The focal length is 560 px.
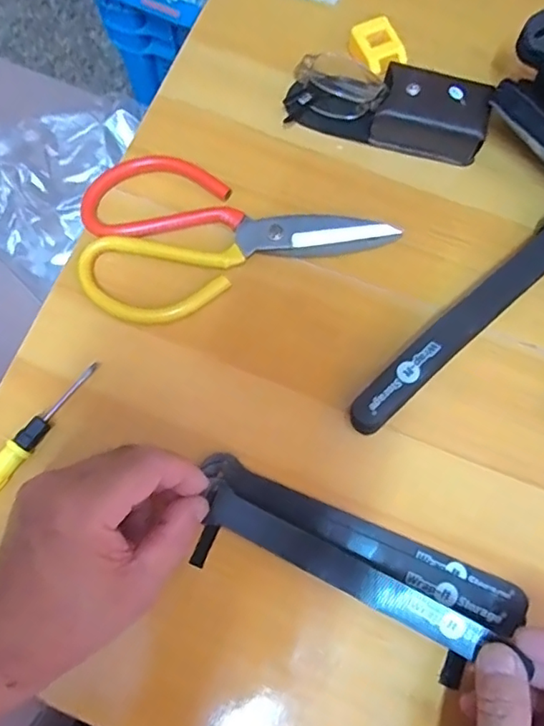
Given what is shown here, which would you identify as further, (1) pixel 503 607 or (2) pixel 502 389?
(2) pixel 502 389

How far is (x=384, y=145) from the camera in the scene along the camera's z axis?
0.393 metres

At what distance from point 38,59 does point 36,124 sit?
0.298 meters

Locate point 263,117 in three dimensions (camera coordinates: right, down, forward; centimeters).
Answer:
(-0.6, -17.8, 40.8)

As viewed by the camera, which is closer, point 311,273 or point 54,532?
point 54,532

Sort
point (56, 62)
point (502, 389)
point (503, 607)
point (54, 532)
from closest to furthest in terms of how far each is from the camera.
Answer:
1. point (54, 532)
2. point (503, 607)
3. point (502, 389)
4. point (56, 62)

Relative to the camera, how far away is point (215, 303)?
36.9cm

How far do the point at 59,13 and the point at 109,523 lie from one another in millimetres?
1092

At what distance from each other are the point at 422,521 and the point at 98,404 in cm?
21.2

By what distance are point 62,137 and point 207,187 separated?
0.529m

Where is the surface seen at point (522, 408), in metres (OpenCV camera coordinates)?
(0.157, 0.029, 0.355)

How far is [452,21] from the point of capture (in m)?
0.431

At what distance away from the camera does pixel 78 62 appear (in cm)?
99.5

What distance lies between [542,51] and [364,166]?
12.7 cm

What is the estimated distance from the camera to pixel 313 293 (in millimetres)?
370

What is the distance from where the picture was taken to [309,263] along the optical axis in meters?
0.372

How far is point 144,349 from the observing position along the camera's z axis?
0.367 metres

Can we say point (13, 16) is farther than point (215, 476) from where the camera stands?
Yes

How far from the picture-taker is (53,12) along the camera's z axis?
1031mm

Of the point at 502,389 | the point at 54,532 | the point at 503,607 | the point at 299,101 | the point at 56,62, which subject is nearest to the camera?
the point at 54,532

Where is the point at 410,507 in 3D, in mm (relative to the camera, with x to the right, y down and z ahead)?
(83, 87, 340)

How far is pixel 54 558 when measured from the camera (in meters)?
0.254

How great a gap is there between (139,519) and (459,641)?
0.610 ft
